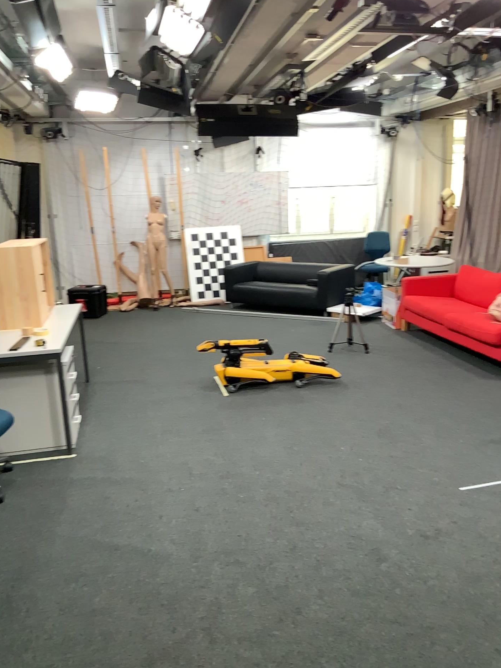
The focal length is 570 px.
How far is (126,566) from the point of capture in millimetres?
2574

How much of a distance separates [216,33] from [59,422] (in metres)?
2.95

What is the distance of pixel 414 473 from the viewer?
335 cm

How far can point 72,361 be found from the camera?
15.4ft

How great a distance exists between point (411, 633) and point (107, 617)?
3.86ft

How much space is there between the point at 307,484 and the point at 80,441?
64.7 inches

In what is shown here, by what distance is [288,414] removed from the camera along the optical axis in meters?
4.32

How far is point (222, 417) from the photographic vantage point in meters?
4.30

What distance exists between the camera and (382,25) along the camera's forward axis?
3924 mm

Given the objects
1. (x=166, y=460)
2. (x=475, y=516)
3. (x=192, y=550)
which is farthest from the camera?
(x=166, y=460)

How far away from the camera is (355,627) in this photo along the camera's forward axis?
2.18 metres

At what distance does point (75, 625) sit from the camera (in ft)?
7.34

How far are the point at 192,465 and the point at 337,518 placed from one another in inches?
40.1

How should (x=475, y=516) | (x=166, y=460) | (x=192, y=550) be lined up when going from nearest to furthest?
(x=192, y=550)
(x=475, y=516)
(x=166, y=460)

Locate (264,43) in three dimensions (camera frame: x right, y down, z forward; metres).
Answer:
(0.12, -2.35, 4.56)

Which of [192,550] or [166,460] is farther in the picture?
[166,460]

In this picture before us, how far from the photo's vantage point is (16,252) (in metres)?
4.09

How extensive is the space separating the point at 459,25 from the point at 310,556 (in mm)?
3352

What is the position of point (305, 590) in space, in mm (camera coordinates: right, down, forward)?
(227, 1070, 2386)

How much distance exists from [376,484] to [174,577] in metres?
1.31

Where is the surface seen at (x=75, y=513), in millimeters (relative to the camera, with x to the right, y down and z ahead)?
(-927, 951, 3022)
